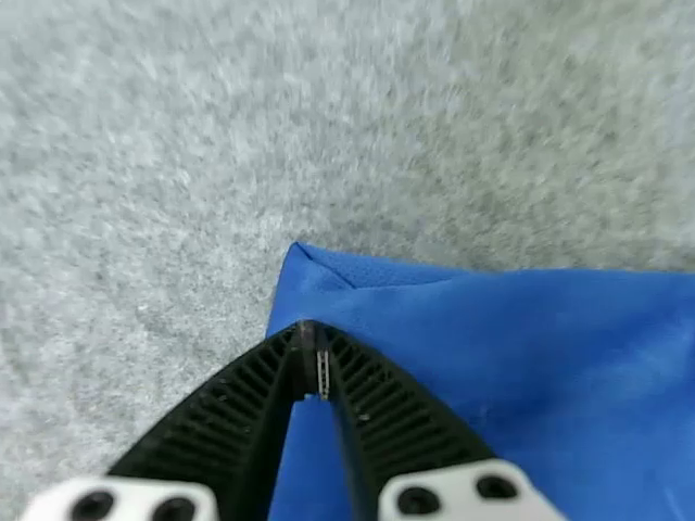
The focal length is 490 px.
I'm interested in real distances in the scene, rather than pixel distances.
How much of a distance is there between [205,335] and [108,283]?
0.104 ft

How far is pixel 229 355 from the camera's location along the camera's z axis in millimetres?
151

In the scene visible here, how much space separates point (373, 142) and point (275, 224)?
37 mm

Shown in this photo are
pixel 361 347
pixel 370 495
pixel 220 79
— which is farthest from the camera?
pixel 220 79

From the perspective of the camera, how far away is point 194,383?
5.93 inches

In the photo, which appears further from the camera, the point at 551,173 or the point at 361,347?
the point at 551,173

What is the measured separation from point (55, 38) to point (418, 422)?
0.439ft

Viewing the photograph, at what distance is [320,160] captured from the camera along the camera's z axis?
5.68 inches

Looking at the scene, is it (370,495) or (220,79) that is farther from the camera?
(220,79)

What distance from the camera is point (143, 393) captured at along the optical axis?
0.149 m

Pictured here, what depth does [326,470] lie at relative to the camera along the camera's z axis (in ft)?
0.460

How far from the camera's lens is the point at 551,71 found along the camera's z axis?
14.6 cm

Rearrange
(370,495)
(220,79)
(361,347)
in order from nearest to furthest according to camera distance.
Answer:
(370,495) → (361,347) → (220,79)

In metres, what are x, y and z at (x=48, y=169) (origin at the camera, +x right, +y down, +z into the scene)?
(-0.080, -0.023, 0.138)

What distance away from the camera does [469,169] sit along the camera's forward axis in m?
0.149

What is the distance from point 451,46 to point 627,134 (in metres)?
0.060

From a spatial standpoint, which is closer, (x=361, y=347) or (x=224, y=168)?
(x=361, y=347)

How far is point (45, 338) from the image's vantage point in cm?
14.5

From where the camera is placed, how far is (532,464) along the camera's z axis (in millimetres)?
147

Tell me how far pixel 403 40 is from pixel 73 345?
0.428 feet

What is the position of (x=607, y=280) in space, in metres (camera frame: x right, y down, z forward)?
(0.077, 0.007, 0.140)

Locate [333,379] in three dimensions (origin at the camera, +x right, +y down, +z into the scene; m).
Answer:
(0.000, 0.028, 0.109)
